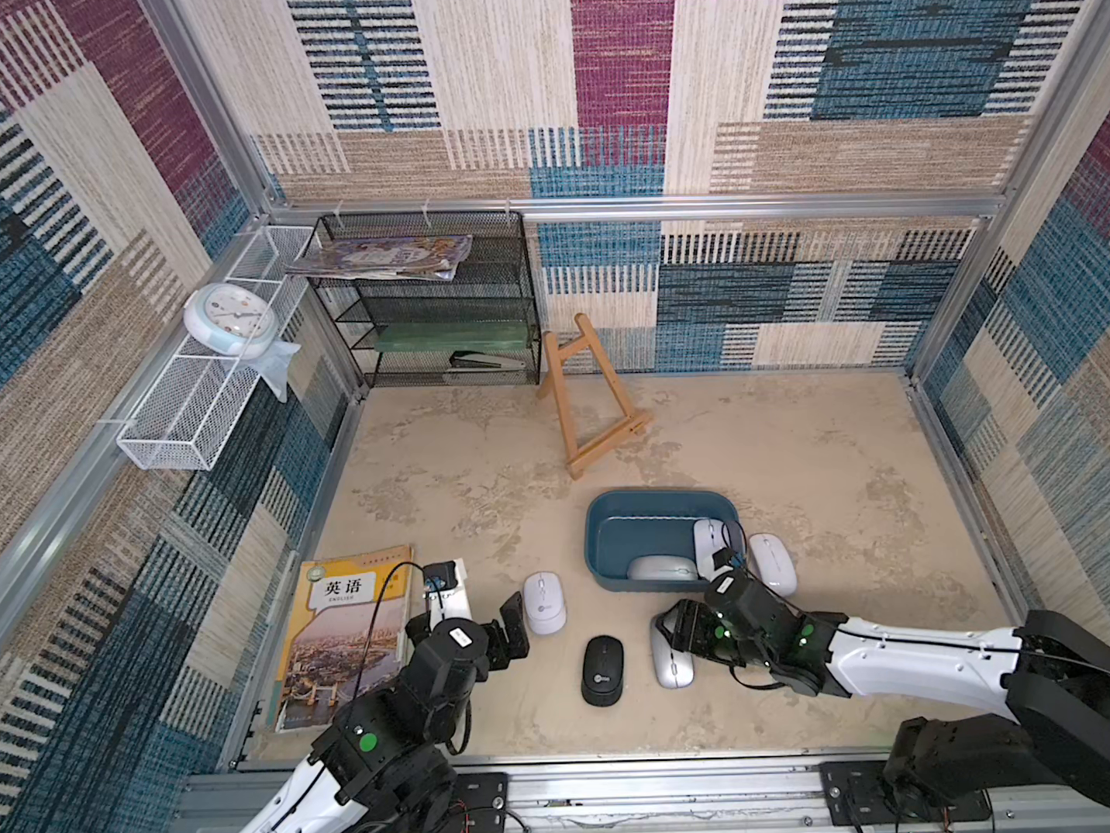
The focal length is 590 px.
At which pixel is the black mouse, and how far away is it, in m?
(604, 654), 0.852 m
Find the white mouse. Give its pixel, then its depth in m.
(542, 589), 0.909 m
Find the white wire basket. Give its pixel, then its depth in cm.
(182, 423), 71.0 cm
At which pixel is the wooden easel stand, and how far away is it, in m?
(577, 461), 1.031 m
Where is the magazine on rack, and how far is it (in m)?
(364, 257), 0.889 m
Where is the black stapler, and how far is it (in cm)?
(464, 360), 111.6 cm
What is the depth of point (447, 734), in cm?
59.8
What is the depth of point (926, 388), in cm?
124.4
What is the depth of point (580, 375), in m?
1.258
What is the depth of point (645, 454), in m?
1.106
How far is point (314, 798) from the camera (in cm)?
50.6
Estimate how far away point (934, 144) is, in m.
0.901
